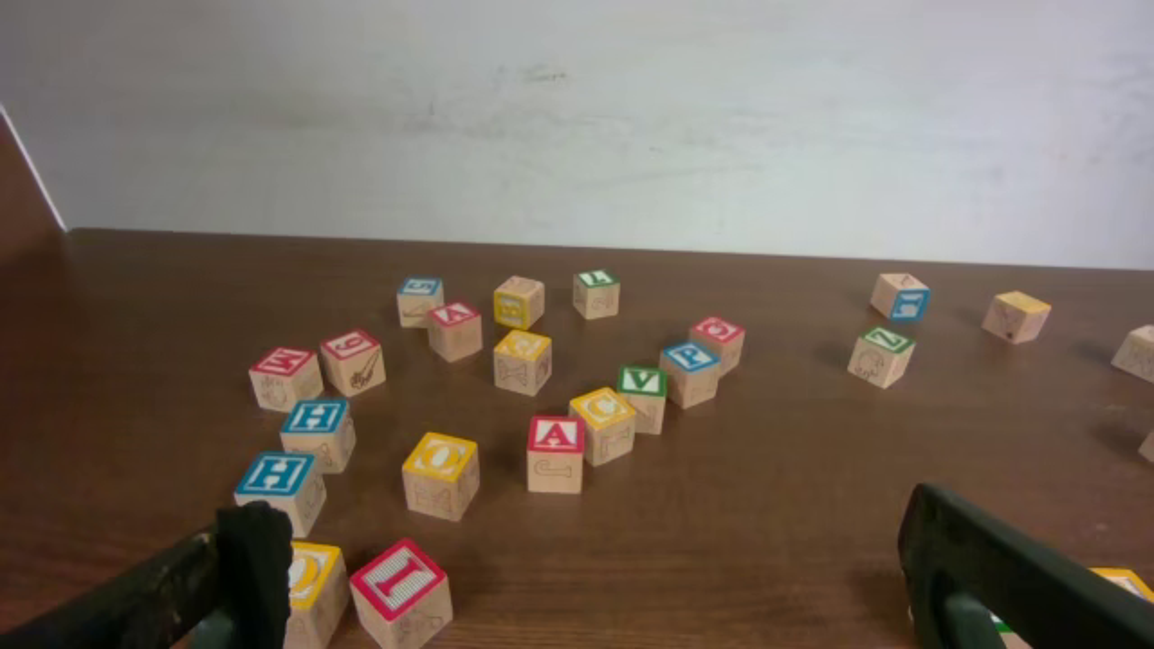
1. To list the green-bordered cube at (x=884, y=350) after the small cube at (x=285, y=372) when naming things across the image from one edge to the other, which edge, left or right, do you begin at?
Left
2. A hand reaching in from which edge of the photo is less likely to knock the small cube at (x=285, y=372), right or left?
Right
3. Should a rope on the green-bordered cube at (x=884, y=350) be pulled rightwards to centre it in the frame?
No
